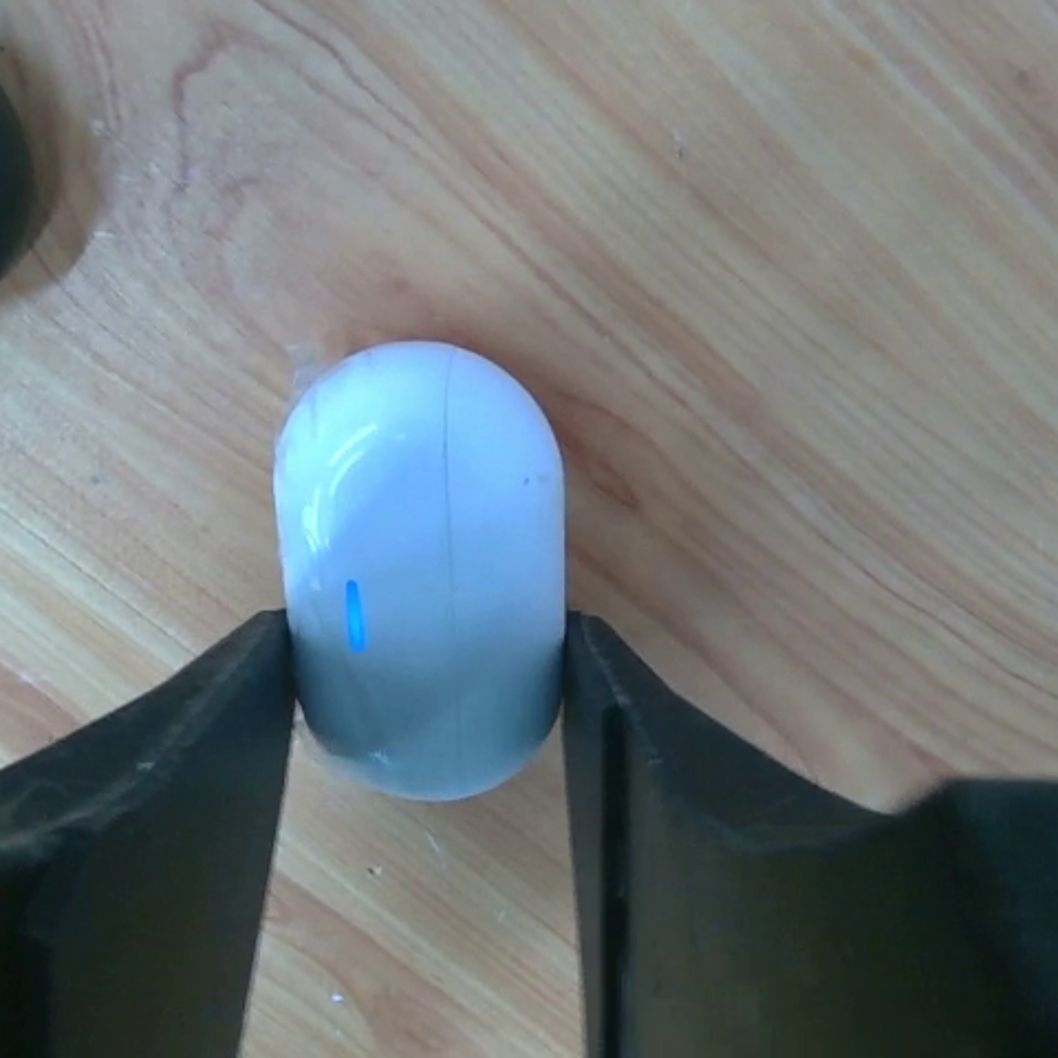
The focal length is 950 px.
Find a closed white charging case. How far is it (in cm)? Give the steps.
Pixel: (422, 554)
Opposite edges: (419, 342), (419, 799)
Span in pixels = 799 − 342 = 457 px
Real span ≈ 6.4 cm
Distance from the camera = focal length × real span ÷ span in pixels = 950 × 6.4 ÷ 457 = 13.3 cm
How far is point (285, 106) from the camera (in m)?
0.129
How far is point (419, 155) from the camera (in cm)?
13.0
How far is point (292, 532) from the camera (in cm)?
12.7
